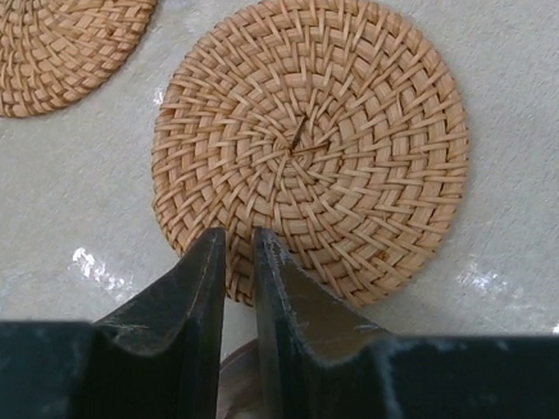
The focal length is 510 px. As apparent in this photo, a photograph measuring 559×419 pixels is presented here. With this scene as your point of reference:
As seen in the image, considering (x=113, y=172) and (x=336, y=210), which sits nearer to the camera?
(x=336, y=210)

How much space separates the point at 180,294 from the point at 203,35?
0.10 m

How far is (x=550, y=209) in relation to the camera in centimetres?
14.3

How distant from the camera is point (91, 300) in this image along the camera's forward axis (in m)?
0.17

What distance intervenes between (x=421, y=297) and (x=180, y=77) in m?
0.10

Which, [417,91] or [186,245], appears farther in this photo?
[417,91]

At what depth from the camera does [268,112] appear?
156 mm

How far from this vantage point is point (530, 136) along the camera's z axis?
0.472 ft

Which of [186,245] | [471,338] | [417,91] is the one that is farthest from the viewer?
[417,91]

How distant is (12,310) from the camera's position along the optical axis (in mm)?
182

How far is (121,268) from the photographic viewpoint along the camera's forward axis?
172 millimetres

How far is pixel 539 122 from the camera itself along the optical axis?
0.14 meters

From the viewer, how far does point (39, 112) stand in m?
0.18

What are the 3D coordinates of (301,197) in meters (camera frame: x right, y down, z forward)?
(0.006, -0.004, 0.153)

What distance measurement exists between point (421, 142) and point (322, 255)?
0.141 ft

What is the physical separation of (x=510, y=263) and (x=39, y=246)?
15.6 centimetres

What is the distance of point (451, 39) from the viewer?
0.487 ft

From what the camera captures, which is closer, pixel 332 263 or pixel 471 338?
pixel 471 338

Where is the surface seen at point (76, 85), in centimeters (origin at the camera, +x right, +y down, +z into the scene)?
(-7.2, -4.4, 17.2)

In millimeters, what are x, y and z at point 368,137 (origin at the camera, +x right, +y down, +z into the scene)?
(26, -21, 149)

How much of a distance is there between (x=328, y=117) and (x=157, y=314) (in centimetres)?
8.9

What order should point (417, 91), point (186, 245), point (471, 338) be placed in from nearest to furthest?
1. point (471, 338)
2. point (186, 245)
3. point (417, 91)
